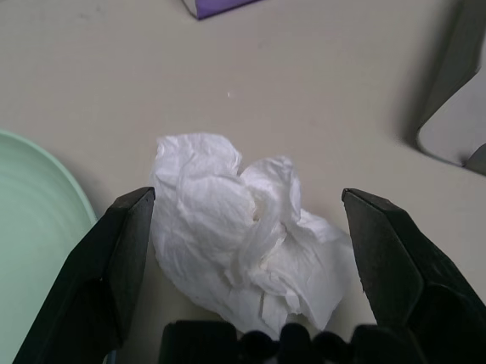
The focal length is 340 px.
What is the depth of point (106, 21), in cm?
26.2
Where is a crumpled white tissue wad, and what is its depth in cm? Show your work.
Position in the image: (242, 244)
Edge pixels: (219, 315), (271, 158)
Size in the image = √((271 − 219)² + (315 − 158)²) = 165 px
Physical size ≈ 6.1 cm
Depth = focal length × physical size ÷ size in the image = 340 × 6.1 ÷ 165 = 12.6 cm
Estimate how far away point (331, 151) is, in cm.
17.8
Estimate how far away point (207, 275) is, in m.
0.12
